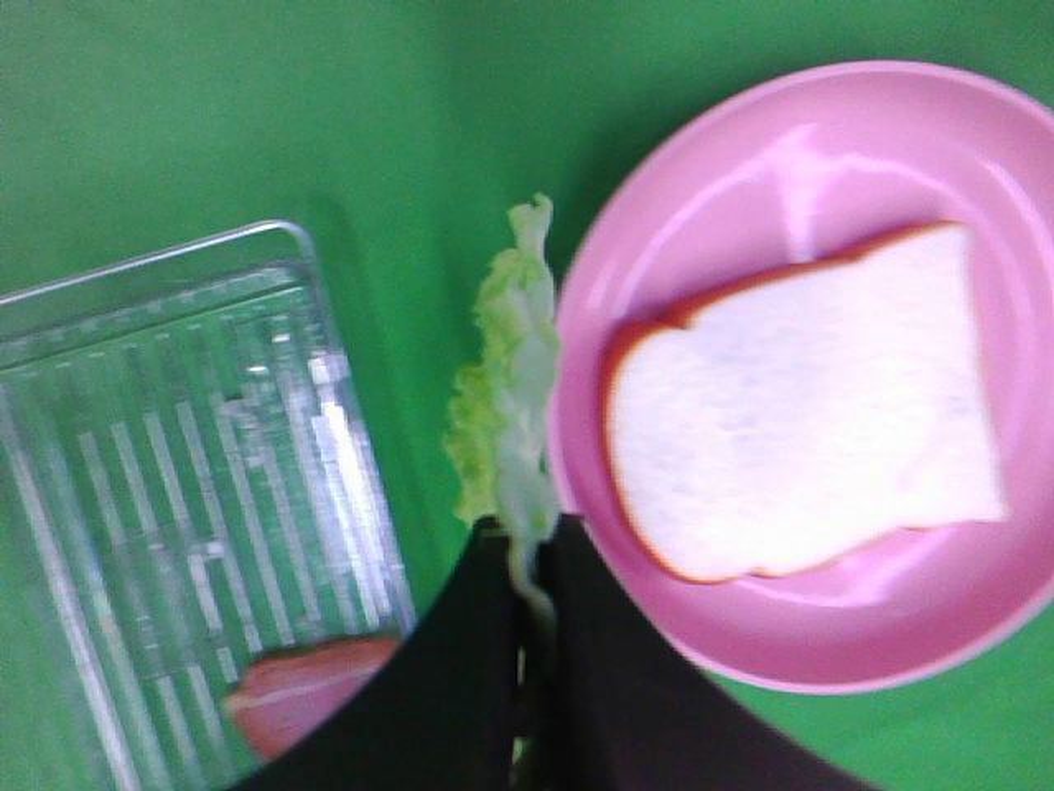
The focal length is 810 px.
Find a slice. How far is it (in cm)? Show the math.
Location: (796, 416)
Edges: (607, 462), (979, 368)
Size in the image = sqrt((979 - 607)^2 + (462 - 368)^2) = 384 px
Physical size: about 12.8 cm
Distance = focal length * physical size / size in the image = 810 * 12.8 / 384 = 27.0 cm
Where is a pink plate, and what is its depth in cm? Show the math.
Location: (825, 157)
Edges: (801, 73), (801, 691)
Size in the image = 691 - 73 = 618 px
Physical size: about 19.9 cm
Distance = focal length * physical size / size in the image = 810 * 19.9 / 618 = 26.1 cm
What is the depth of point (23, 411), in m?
0.271
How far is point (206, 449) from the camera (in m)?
0.278
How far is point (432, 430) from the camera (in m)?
0.285
